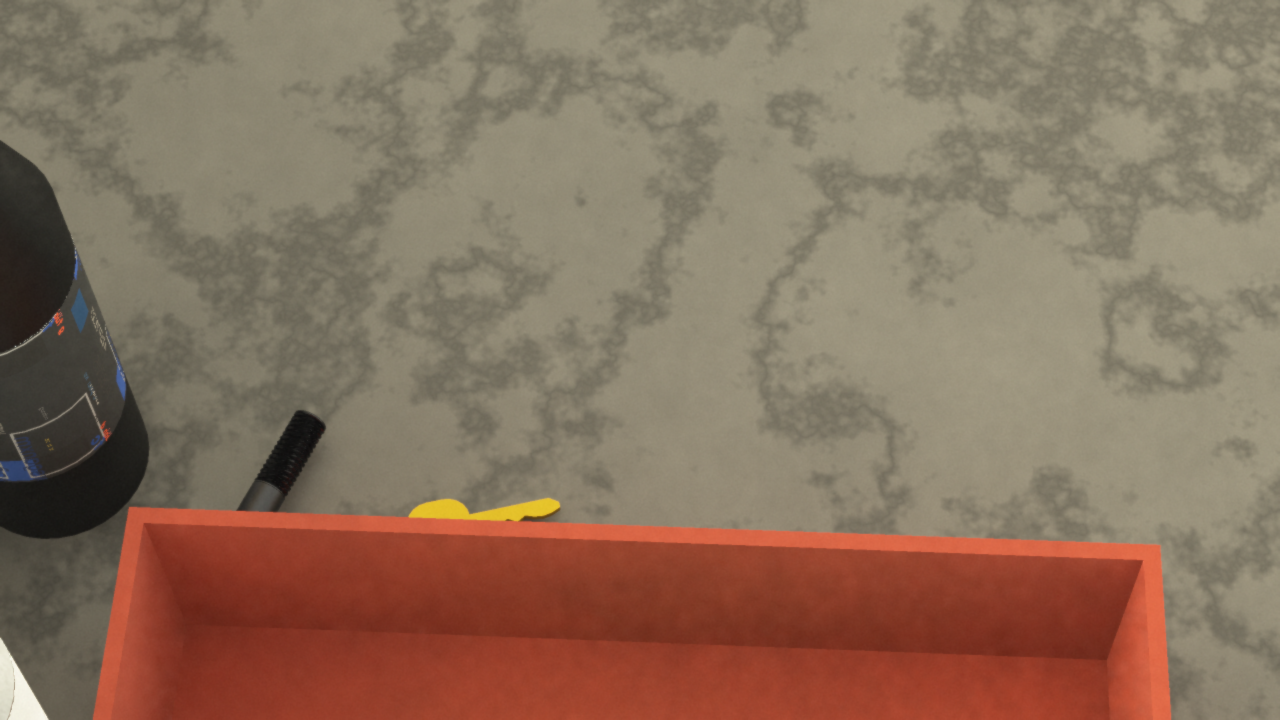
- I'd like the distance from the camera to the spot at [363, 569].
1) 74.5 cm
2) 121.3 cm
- 1) 74.5 cm
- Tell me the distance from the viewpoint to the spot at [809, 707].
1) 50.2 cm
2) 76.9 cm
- 2) 76.9 cm
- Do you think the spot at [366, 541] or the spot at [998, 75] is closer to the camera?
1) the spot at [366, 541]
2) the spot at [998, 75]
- 1) the spot at [366, 541]
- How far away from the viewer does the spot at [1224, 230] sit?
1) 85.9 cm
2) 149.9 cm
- 1) 85.9 cm
